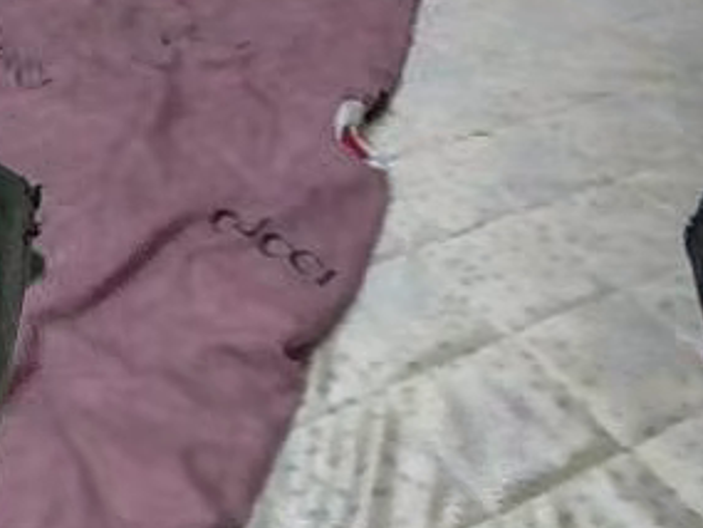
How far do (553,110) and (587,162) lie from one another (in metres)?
0.072

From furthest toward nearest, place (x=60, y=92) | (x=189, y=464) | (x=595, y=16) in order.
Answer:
(x=595, y=16) → (x=60, y=92) → (x=189, y=464)

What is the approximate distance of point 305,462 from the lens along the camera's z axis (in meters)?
0.533

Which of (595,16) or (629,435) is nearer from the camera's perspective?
(629,435)

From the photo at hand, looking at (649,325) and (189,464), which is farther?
(649,325)

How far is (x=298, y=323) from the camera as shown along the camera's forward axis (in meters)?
0.584

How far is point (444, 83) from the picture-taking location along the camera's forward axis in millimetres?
835

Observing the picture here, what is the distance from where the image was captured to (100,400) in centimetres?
52.0

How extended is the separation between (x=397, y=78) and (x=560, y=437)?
37.1cm

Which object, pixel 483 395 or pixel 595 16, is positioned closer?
pixel 483 395

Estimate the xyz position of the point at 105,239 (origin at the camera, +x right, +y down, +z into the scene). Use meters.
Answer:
(-0.152, -0.015, 0.615)

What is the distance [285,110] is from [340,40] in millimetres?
124

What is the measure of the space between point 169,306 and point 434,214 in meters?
0.209

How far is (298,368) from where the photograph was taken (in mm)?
568

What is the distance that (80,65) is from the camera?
2.516 ft

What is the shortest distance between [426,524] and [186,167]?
0.294 meters

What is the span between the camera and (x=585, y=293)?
0.649m

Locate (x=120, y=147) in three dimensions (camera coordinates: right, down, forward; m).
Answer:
(-0.162, -0.081, 0.690)

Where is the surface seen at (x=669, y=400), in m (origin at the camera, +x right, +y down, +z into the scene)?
(0.177, 0.075, 0.588)

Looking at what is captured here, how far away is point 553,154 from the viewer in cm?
76.7

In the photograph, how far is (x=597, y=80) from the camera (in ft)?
2.813

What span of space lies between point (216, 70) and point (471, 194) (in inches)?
8.78

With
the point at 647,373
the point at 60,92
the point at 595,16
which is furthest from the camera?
the point at 595,16
